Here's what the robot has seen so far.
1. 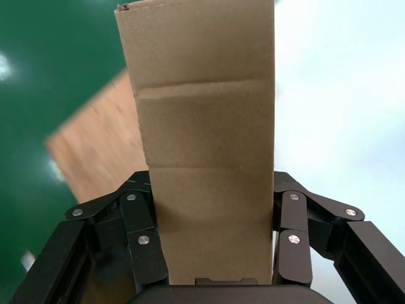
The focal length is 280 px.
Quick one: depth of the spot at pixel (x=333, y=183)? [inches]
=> 20.1 inches
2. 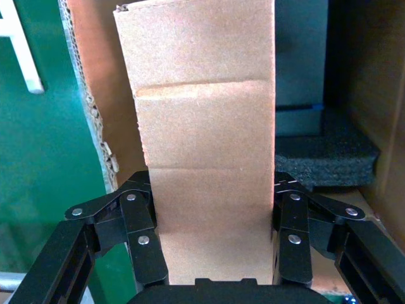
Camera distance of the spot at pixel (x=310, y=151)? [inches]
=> 14.8 inches
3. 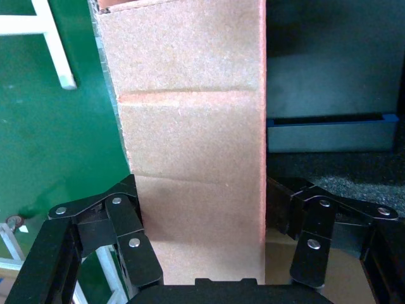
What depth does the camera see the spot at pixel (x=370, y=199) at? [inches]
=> 11.9 inches
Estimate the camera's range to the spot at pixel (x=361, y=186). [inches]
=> 11.8 inches
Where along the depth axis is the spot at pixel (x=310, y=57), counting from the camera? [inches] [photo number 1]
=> 19.9 inches
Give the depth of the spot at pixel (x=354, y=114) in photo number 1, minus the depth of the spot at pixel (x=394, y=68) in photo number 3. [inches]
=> 6.9 inches
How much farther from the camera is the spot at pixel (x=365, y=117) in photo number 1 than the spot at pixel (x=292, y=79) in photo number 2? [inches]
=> 3.7 inches
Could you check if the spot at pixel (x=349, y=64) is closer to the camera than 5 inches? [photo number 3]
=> No
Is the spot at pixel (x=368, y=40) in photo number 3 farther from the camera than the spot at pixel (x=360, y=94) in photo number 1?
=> No
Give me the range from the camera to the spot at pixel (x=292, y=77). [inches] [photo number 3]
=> 13.9 inches
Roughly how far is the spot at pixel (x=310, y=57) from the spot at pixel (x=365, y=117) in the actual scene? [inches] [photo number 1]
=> 5.6 inches
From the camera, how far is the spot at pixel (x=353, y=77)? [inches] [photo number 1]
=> 19.7 inches
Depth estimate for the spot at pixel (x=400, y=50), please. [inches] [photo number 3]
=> 12.5 inches
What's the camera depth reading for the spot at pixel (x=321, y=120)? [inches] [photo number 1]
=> 20.0 inches
